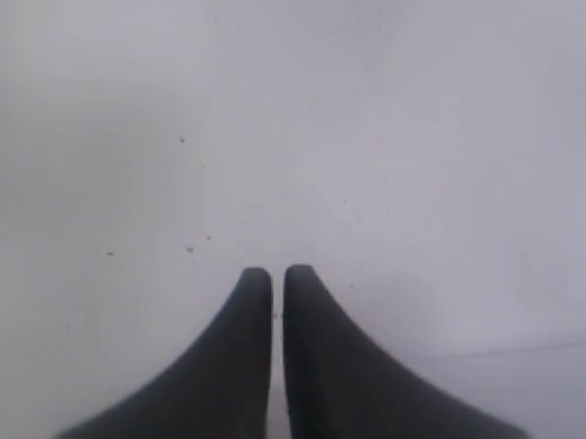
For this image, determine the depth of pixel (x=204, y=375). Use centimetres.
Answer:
7.5 centimetres
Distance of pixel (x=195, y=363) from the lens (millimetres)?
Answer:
81 millimetres
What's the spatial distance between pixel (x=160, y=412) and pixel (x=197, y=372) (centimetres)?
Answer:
1.3 centimetres
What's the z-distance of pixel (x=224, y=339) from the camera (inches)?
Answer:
3.4 inches
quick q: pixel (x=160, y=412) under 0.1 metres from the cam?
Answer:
yes
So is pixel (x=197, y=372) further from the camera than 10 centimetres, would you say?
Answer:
no
